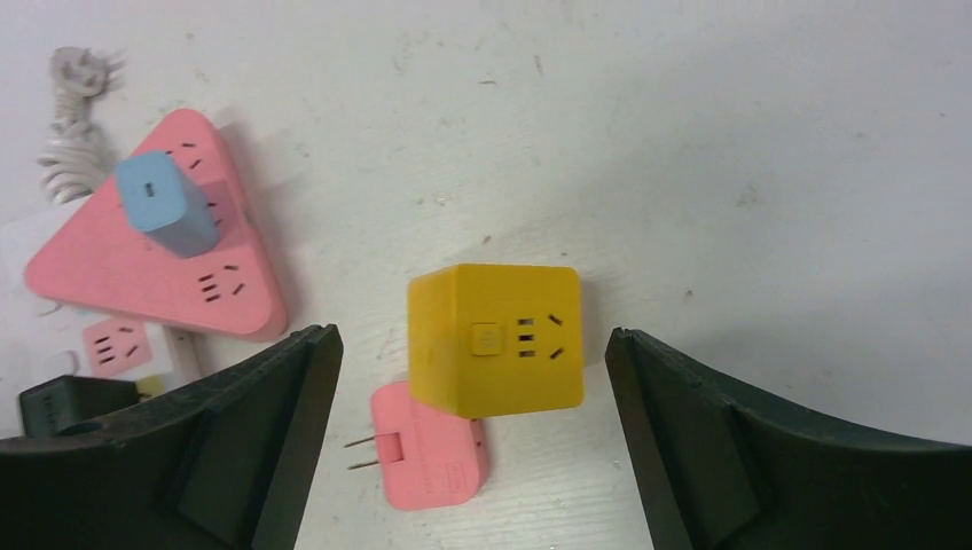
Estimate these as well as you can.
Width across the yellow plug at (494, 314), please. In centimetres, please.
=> 7.5 cm
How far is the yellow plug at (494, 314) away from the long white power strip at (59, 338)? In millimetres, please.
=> 271 mm
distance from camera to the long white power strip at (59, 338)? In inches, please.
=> 11.3 in
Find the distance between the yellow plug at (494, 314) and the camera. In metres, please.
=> 0.191 m
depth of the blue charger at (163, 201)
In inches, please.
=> 9.5 in
